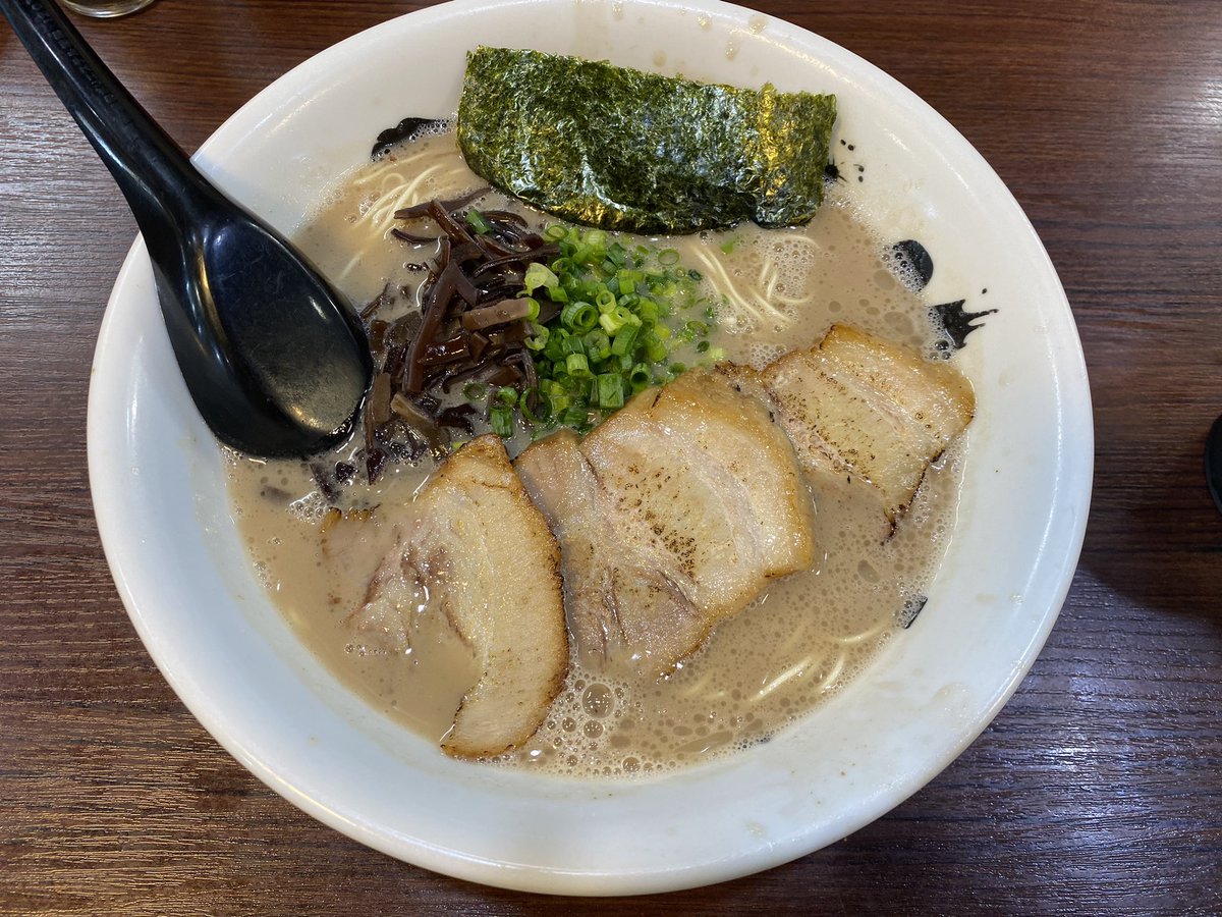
Q: For a two-finger grasp, how wide is the sliced chashu pork at (481, 594)?
A: 4.5cm
Q: Work out how long the nori seaweed sheet is.
A: 9.1cm
Q: Need to know the nearer one: the sliced chashu pork at (481, 594) or the nori seaweed sheet.
A: the sliced chashu pork
Q: Distance of the nori seaweed sheet at (642, 142) relative to the sliced chashu pork at (481, 594)?
A: 11.7cm
Q: In the real world, how long is the sliced chashu pork at (481, 594)?
A: 6.3cm
